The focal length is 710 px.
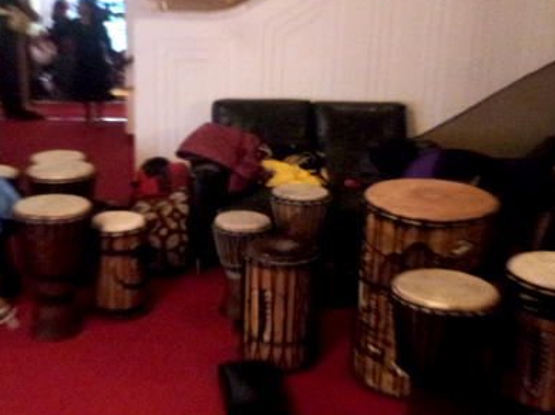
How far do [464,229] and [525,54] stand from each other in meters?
2.50

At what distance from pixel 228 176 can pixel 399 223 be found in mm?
1423

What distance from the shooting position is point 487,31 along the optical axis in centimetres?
450

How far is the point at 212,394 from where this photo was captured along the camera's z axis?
8.60ft

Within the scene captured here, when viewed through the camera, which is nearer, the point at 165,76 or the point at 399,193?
the point at 399,193

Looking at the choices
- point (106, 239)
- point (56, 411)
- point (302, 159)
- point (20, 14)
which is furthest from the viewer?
point (20, 14)

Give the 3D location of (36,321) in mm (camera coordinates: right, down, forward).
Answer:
(-1040, 494, 3030)

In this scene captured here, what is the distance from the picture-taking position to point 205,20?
4.37 metres

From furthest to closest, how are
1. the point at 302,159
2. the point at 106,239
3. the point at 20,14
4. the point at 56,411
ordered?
the point at 20,14 → the point at 302,159 → the point at 106,239 → the point at 56,411

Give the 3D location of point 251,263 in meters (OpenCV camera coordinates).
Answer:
(-0.10, 0.22, 2.75)

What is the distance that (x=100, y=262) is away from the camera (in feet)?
10.4

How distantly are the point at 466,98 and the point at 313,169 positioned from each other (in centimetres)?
123

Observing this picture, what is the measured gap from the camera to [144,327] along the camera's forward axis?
3.16 metres

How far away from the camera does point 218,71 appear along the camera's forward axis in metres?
4.43

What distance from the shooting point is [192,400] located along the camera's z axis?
2.58 metres

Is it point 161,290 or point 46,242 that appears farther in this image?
point 161,290

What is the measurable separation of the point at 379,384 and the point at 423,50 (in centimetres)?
255

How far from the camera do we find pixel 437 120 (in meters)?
4.64

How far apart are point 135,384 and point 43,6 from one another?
8782 millimetres

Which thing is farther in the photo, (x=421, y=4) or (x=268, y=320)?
(x=421, y=4)

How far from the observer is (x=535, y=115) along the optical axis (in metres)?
4.67

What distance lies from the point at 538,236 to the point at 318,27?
72.7 inches

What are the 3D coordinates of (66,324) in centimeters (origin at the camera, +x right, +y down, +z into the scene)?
(-91, 50, 301)
